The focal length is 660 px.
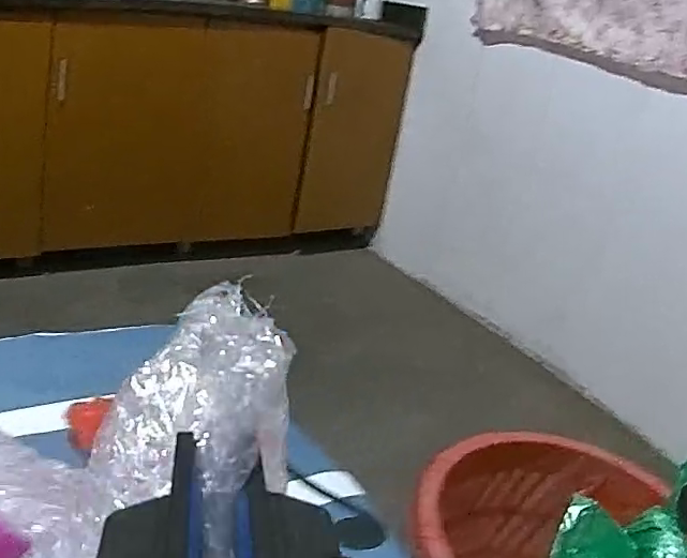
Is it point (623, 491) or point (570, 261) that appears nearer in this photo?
point (623, 491)

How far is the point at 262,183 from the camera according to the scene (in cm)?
195.5

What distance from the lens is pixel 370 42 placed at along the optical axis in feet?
6.425

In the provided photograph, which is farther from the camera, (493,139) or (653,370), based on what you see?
(493,139)

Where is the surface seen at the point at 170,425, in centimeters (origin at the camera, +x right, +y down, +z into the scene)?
(-3.6, 3.1, 13.2)

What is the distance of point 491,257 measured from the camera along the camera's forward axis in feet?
6.339

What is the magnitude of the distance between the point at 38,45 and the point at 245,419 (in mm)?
1557

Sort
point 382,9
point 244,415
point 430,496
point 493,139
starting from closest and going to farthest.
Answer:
1. point 244,415
2. point 430,496
3. point 493,139
4. point 382,9

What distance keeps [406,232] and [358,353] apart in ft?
2.180

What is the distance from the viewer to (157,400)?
134 mm

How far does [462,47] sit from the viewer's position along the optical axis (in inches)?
75.50

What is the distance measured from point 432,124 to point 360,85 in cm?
26.1

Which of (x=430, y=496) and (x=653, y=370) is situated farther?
(x=653, y=370)

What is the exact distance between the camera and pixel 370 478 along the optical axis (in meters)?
1.224

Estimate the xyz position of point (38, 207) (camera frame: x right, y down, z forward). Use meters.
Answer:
(-0.786, -0.192, 1.571)

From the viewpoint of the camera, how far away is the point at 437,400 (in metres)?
1.543

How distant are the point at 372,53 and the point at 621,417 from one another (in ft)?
4.221

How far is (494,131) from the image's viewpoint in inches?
73.40

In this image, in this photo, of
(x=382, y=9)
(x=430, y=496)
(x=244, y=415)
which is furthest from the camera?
(x=382, y=9)

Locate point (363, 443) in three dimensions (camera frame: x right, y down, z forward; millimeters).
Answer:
(48, 336, 1325)

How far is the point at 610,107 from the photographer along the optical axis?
1547 mm

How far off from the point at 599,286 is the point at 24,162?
1.509m

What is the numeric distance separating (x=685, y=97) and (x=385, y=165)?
3.532 ft
